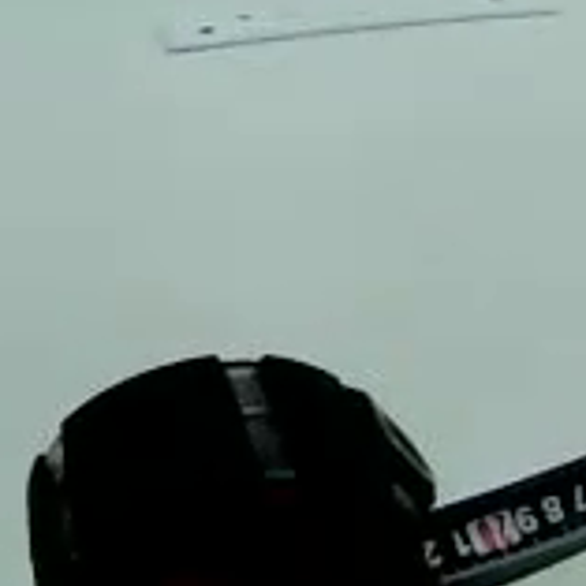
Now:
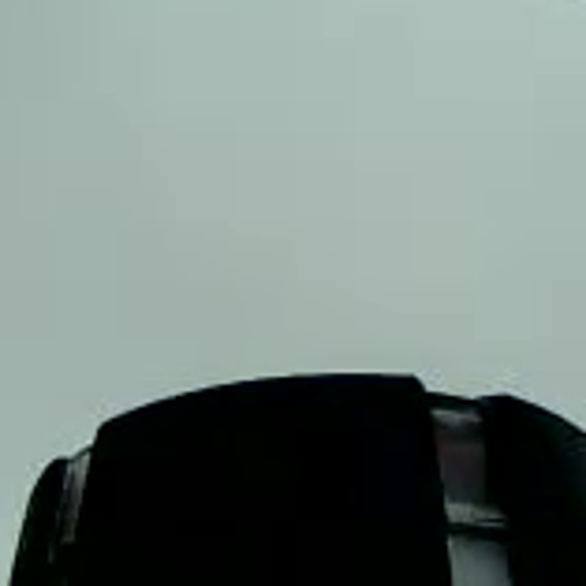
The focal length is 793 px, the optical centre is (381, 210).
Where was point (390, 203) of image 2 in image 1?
[216, 255]
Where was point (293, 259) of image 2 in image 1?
[155, 319]
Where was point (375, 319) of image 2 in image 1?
[226, 344]
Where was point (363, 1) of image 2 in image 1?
[157, 95]
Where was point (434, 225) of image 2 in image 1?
[254, 262]
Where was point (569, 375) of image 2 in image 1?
[381, 341]
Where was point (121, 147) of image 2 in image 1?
[3, 274]
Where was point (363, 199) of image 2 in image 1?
[195, 259]
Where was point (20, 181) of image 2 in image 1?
out of view
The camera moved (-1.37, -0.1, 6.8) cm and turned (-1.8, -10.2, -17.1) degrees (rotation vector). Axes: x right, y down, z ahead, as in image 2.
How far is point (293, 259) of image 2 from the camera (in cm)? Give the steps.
In image 1: (155, 319)
Lens distortion: too large to triangulate
Depth ≈ 21.5 cm
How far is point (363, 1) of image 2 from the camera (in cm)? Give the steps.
In image 1: (157, 95)
Lens distortion: too large to triangulate
Depth ≈ 35.1 cm
